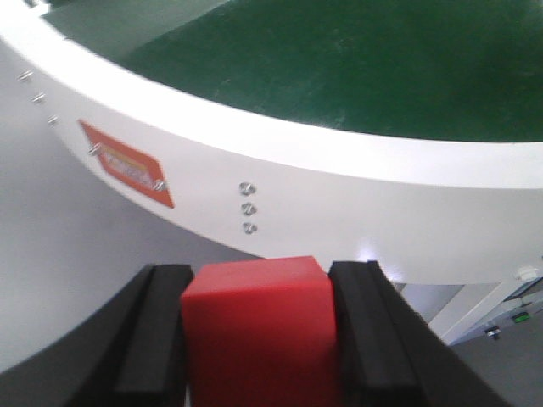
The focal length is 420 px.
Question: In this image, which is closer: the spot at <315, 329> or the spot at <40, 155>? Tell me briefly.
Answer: Pretty sure it's the spot at <315, 329>.

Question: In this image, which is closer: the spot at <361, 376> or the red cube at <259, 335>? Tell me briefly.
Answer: Pretty sure it's the spot at <361, 376>.

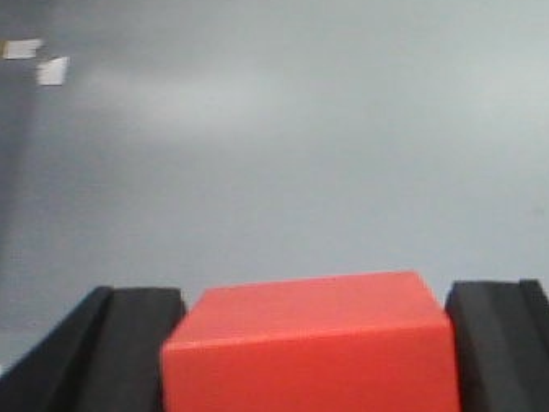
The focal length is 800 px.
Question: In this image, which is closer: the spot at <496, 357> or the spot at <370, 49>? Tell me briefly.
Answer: Pretty sure it's the spot at <496, 357>.

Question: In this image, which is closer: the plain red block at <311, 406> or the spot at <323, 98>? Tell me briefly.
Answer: Pretty sure it's the plain red block at <311, 406>.

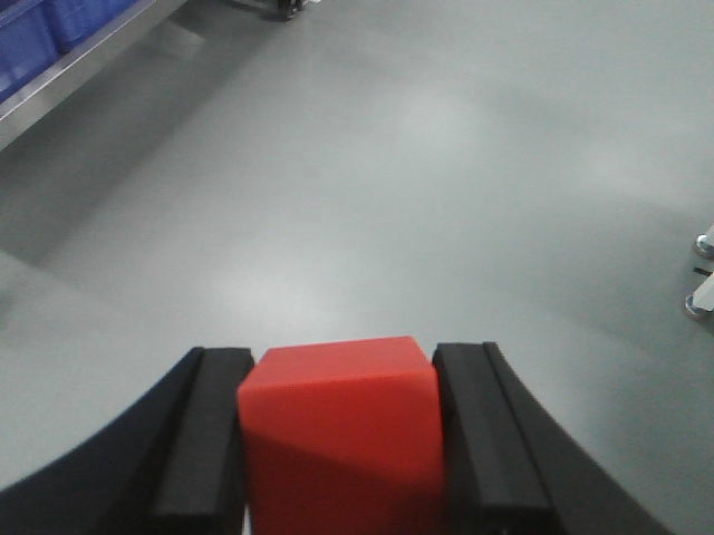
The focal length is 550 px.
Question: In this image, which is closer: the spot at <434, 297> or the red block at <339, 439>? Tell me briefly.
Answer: Pretty sure it's the red block at <339, 439>.

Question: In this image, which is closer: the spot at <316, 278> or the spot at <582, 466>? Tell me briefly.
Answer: Pretty sure it's the spot at <582, 466>.

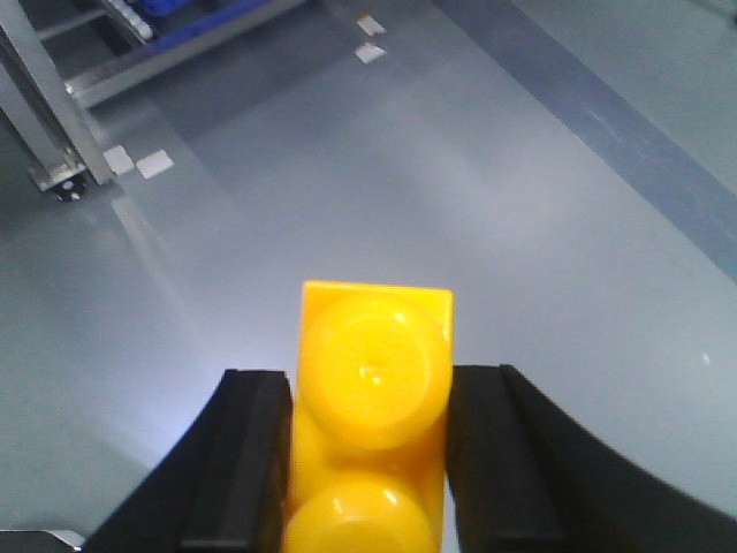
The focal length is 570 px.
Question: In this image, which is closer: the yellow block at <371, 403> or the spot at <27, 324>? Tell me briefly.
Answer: Pretty sure it's the yellow block at <371, 403>.

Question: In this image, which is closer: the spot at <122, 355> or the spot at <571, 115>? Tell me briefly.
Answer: Pretty sure it's the spot at <122, 355>.

